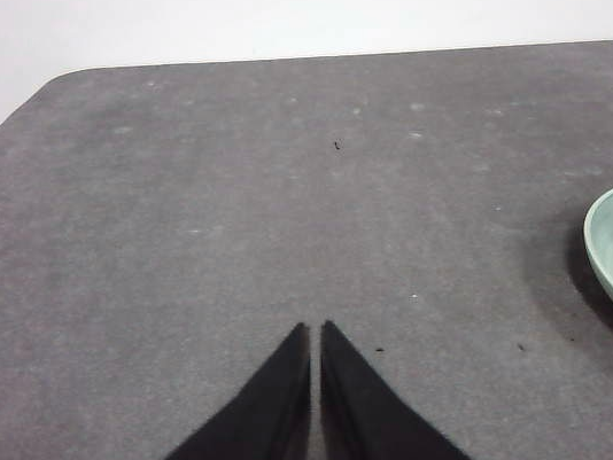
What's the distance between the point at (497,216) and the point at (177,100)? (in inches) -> 14.9
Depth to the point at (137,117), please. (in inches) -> 21.4
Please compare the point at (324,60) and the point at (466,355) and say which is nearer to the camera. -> point at (466,355)
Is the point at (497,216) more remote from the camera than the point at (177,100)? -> no
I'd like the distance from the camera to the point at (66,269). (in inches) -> 13.4
